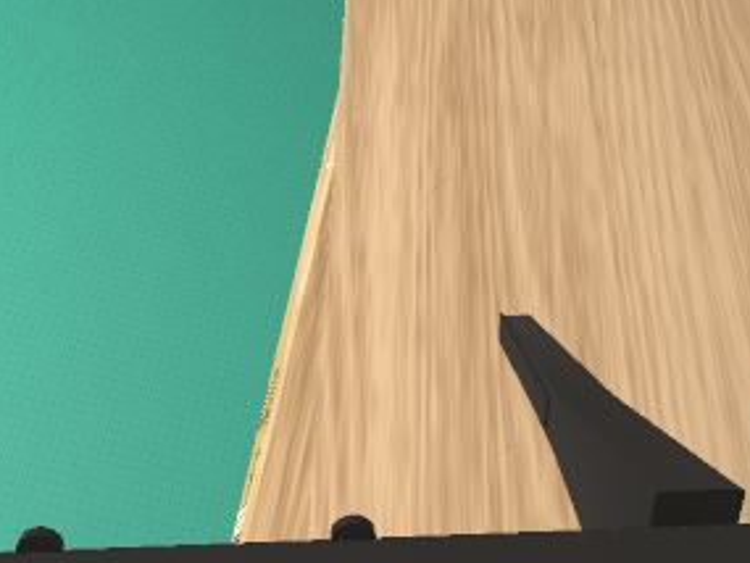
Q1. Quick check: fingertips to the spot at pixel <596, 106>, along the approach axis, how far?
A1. 165 millimetres.

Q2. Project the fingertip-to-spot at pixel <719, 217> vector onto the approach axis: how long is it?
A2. 133 millimetres.

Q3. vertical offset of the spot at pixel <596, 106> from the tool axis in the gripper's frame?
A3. Up 2 millimetres.

